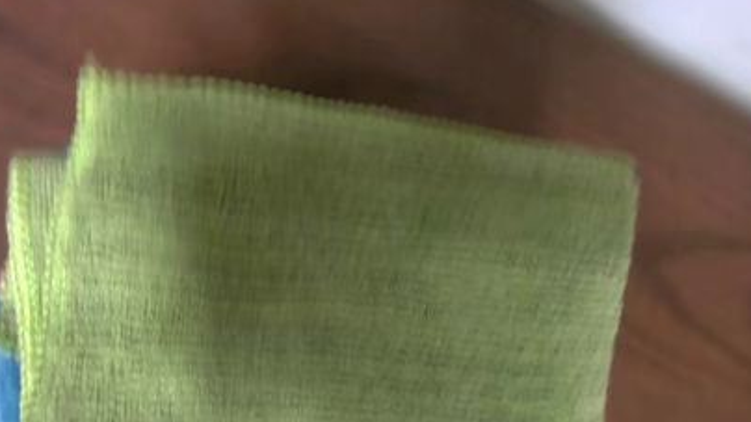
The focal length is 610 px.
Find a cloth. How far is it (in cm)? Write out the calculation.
Pixel: (320, 274)
Opposite edges: (7, 311), (604, 381)
Size in pixels = sqrt((604 - 7)**2 + (381 - 311)**2) = 601 px
Actual size ~ 15.4 cm
Distance = focal length * actual size / size in pixels = 610 * 15.4 / 601 = 15.6 cm
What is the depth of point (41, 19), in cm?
23.8
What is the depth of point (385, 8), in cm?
28.7
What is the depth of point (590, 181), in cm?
18.1
